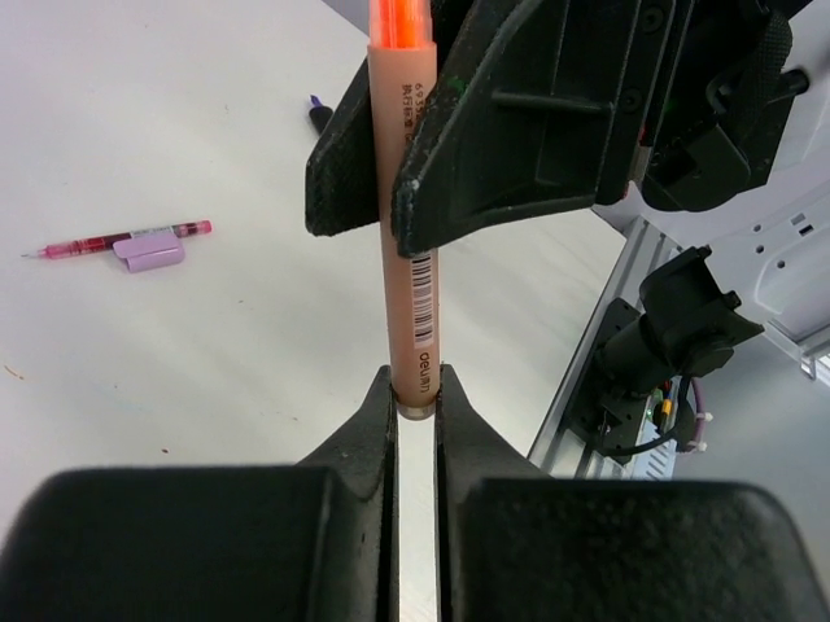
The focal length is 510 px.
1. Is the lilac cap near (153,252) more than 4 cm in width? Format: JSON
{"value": false}
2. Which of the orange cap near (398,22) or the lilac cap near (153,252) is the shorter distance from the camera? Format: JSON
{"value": "orange cap"}
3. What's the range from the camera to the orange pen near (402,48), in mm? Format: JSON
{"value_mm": 84}
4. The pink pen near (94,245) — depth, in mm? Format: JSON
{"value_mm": 353}
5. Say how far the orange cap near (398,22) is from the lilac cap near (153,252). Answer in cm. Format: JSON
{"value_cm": 33.6}
